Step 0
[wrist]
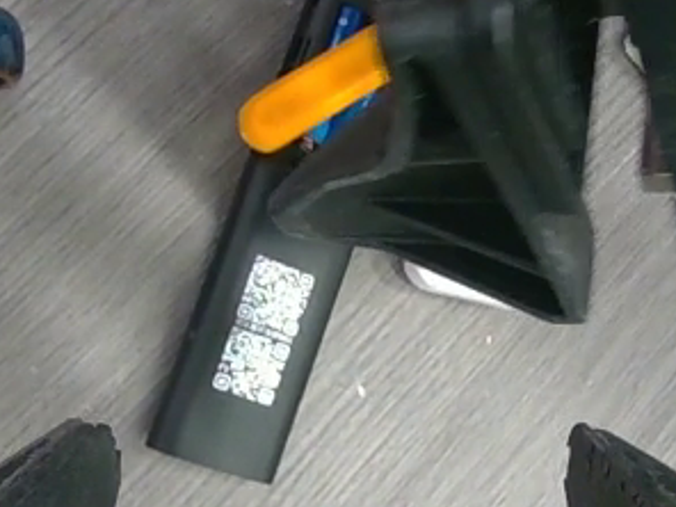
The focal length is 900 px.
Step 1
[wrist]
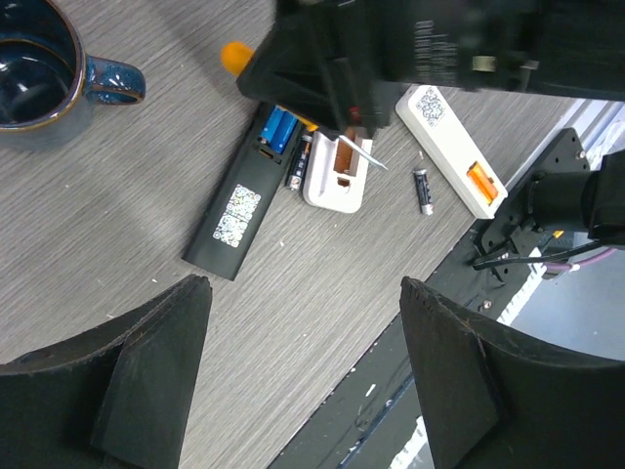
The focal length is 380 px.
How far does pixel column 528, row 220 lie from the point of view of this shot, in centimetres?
Approx. 41.5 cm.
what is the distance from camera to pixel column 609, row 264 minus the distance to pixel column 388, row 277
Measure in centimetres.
Approx. 17.8 cm.
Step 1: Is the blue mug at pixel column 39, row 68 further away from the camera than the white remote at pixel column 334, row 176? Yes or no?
No.
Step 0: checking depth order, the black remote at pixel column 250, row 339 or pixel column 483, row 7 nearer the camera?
Pixel column 483, row 7.
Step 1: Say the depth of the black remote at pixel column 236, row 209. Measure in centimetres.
Approx. 26.3 cm.
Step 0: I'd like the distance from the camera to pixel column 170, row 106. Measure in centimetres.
Approx. 26.7 cm.
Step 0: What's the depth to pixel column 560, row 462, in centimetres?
Approx. 31.3 cm.
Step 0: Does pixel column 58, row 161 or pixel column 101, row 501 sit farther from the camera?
Pixel column 58, row 161.
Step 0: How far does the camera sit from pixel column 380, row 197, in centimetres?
Approx. 19.2 cm.
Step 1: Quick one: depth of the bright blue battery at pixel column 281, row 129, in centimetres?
Approx. 27.6 cm.
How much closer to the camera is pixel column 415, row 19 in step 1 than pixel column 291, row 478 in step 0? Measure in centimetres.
14.0 cm.
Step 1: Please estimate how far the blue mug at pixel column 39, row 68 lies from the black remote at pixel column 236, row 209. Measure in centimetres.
Approx. 13.6 cm.
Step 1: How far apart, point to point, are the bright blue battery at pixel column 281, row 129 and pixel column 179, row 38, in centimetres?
Approx. 8.9 cm.
